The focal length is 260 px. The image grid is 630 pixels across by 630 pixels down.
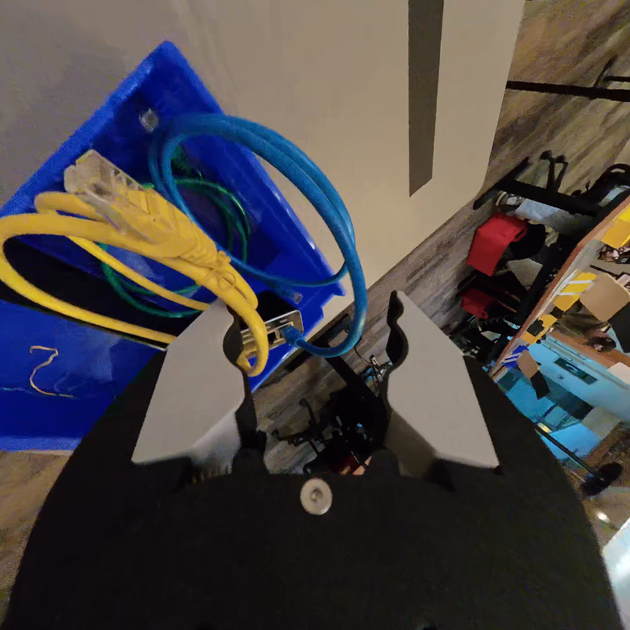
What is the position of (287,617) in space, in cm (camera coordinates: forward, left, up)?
(3.7, 0.4, -4.2)

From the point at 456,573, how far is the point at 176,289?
11.34 inches

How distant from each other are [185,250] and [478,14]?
0.429 m

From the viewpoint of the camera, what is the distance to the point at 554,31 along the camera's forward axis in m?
1.378

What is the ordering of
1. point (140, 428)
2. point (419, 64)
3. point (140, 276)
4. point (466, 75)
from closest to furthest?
point (140, 428), point (140, 276), point (419, 64), point (466, 75)

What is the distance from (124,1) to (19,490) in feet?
5.879

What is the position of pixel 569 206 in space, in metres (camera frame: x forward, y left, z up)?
(1.706, -1.645, 0.700)

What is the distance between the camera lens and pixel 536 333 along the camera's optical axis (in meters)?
2.280

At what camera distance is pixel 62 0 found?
0.141 meters

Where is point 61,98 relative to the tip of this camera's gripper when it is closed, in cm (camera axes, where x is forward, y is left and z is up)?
(0.7, 15.3, 11.6)

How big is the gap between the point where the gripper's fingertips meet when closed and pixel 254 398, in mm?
1792

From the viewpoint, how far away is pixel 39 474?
115.0 centimetres

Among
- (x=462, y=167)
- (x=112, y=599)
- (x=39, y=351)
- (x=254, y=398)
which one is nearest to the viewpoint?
(x=112, y=599)

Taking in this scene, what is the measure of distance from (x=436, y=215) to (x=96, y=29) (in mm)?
473

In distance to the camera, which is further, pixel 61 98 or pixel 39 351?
pixel 39 351

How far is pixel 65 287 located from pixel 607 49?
3.198 metres

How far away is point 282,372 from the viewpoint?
1.800m

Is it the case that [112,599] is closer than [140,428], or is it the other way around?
[112,599]

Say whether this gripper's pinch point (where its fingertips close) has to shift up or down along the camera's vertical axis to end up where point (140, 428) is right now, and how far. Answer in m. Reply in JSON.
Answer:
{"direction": "down", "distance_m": 0.043}

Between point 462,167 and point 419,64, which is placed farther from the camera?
point 462,167

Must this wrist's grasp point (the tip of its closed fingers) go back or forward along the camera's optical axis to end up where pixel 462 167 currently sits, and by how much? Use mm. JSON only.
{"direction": "forward", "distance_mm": 283}

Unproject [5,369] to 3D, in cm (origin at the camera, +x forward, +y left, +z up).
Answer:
(22.1, 25.9, -4.6)

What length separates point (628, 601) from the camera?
240.1 centimetres

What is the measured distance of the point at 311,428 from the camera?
236.9 centimetres

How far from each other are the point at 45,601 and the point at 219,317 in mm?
78

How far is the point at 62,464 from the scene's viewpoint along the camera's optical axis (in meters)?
1.191

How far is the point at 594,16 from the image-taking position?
1493 millimetres
